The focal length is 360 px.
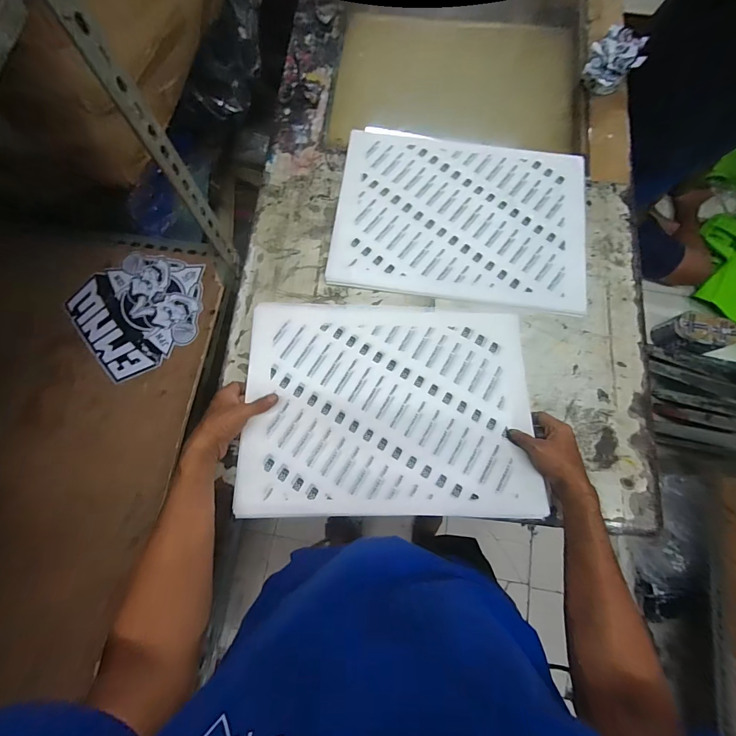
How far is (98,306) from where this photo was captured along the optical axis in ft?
1.873

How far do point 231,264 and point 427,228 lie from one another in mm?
349

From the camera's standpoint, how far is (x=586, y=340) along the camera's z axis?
0.606 metres

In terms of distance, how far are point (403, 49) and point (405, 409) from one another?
0.805 m

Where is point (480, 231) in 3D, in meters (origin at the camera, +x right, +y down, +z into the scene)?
(0.199, -0.242, 0.640)

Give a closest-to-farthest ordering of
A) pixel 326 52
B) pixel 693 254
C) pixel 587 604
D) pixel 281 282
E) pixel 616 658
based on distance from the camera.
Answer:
pixel 616 658, pixel 587 604, pixel 281 282, pixel 326 52, pixel 693 254

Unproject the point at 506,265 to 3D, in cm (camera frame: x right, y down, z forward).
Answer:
(23.9, -17.8, 62.5)

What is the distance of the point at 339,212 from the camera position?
0.645 metres

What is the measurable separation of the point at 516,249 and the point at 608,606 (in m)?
0.524

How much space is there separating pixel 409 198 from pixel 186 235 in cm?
52.1

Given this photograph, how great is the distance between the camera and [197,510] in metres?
0.403

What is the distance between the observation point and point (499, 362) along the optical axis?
0.598m

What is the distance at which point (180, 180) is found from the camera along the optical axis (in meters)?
0.453

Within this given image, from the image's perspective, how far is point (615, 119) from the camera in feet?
2.325

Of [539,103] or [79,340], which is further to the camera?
[539,103]

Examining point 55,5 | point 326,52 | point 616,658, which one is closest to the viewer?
point 55,5

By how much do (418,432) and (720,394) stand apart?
1.050 m

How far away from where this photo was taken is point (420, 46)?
0.803 meters

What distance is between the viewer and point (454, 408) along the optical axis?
0.578 m

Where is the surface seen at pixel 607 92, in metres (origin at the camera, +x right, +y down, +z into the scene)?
(0.475, -0.546, 0.714)

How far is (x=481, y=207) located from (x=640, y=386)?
0.405 m

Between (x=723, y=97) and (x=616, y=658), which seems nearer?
(x=616, y=658)

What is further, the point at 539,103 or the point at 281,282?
the point at 539,103
